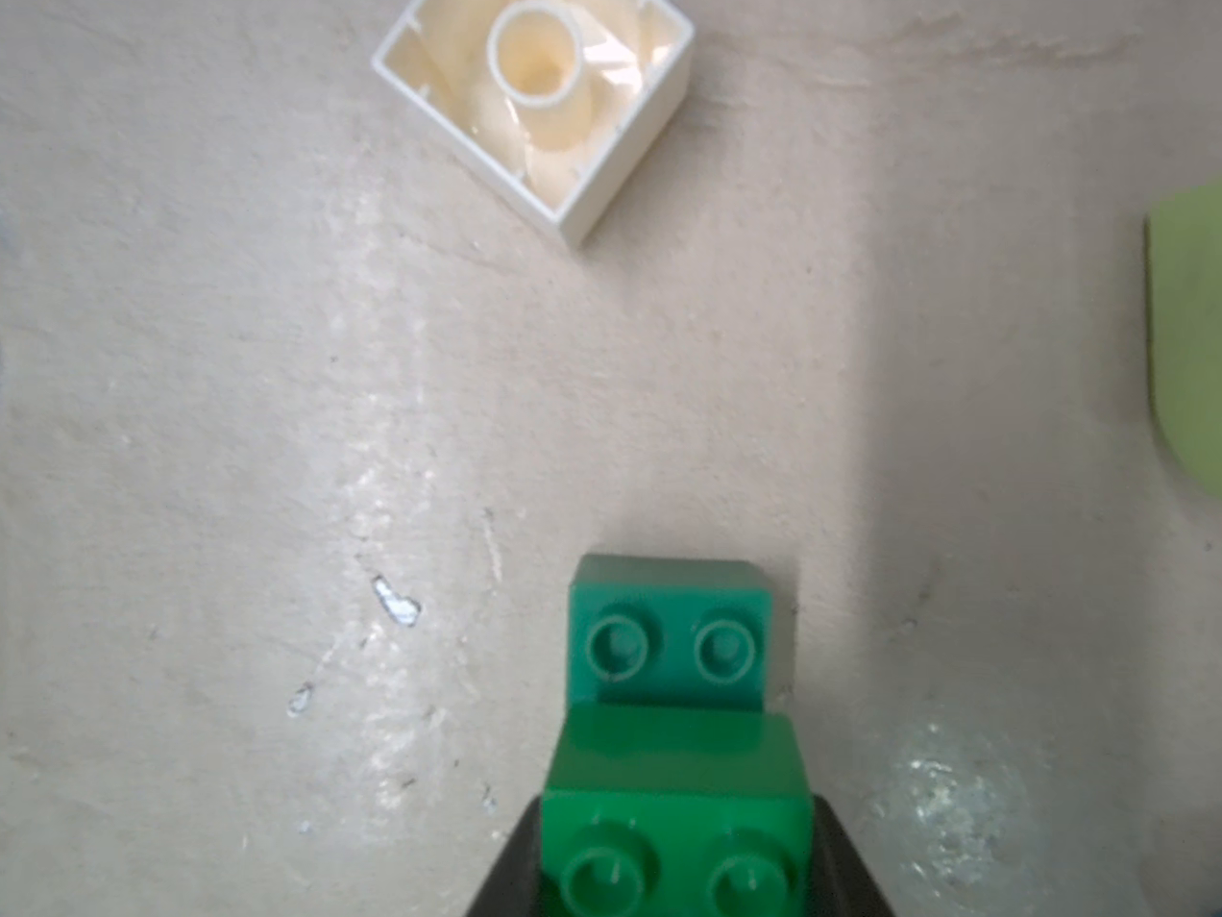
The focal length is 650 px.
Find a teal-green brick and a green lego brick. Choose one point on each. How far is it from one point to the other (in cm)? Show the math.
Teal-green brick: at (670, 632), depth ≈ 9.9 cm
Green lego brick: at (674, 906), depth ≈ 7.9 cm
Difference across the image ≈ 2.7 cm
Depth difference = 9.9 − 7.9 = 2.0 cm
Straight-line distance = √(difference across the image² + depth difference²) = √(2.7² + 2.0²) = 3.4 cm
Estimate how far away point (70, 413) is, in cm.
11.0
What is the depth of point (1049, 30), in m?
0.11
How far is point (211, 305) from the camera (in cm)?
10.9
